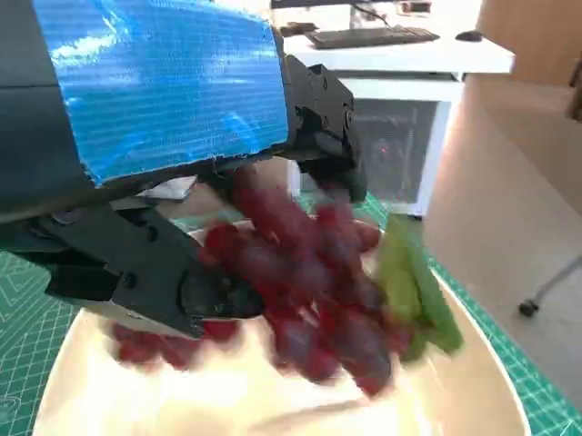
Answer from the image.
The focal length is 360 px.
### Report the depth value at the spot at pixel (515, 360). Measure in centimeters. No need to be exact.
The camera is 25 cm from the spot at pixel (515, 360).

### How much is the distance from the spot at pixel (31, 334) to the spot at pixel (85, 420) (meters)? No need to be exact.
They're about 0.14 m apart.

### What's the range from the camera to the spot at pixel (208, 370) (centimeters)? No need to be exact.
Somewhere near 25 cm.

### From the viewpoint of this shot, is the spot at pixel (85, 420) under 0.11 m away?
No

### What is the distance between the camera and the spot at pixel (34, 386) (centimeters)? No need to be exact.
The spot at pixel (34, 386) sits about 24 cm away.

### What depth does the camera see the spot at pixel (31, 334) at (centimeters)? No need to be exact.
It's 28 cm away.

